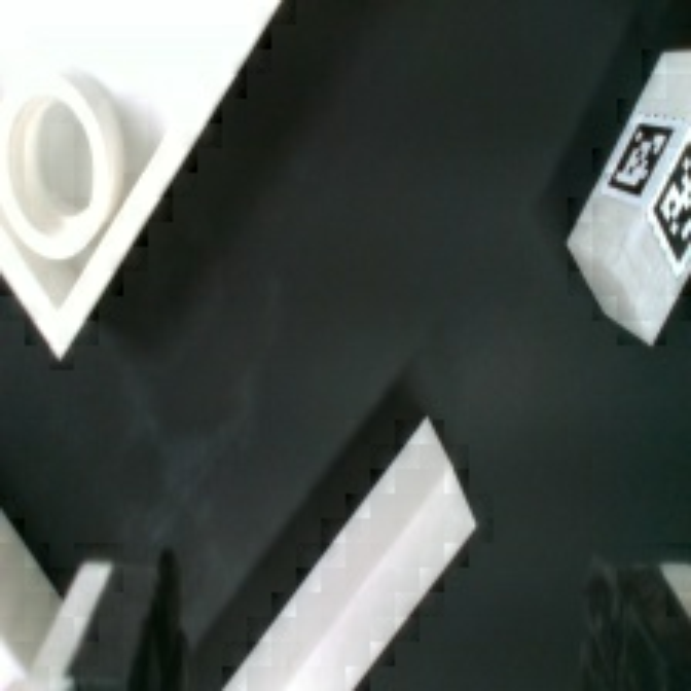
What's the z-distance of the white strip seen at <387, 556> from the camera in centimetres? 19.6 cm
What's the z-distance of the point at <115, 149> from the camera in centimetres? 16.8 cm
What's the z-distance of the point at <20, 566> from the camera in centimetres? 17.9 cm
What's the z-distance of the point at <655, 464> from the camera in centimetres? 25.4 cm
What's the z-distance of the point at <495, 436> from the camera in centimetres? 23.3 cm
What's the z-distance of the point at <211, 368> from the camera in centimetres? 20.1 cm
